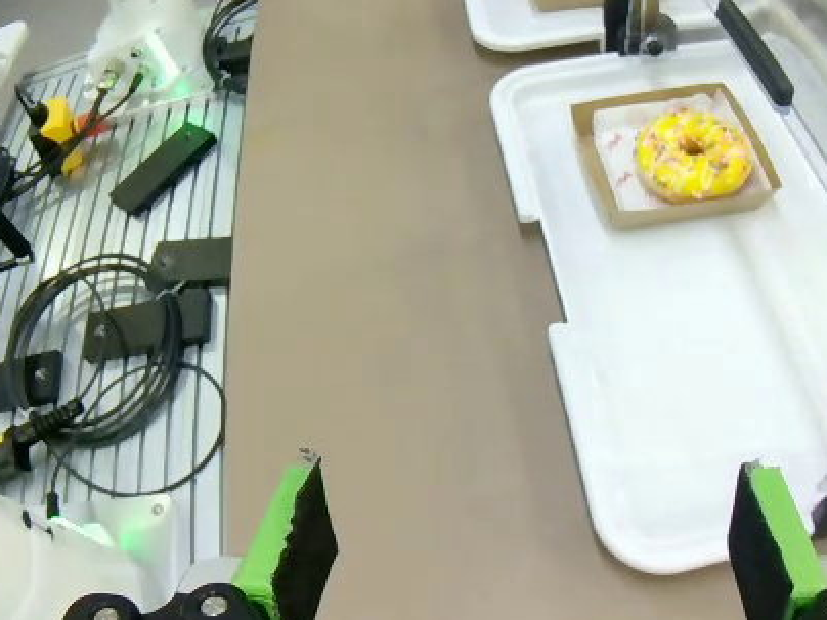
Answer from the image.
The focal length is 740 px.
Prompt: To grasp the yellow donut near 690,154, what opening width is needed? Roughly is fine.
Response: About 9 centimeters.

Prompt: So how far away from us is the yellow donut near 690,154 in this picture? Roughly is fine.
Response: Approximately 59 centimeters.

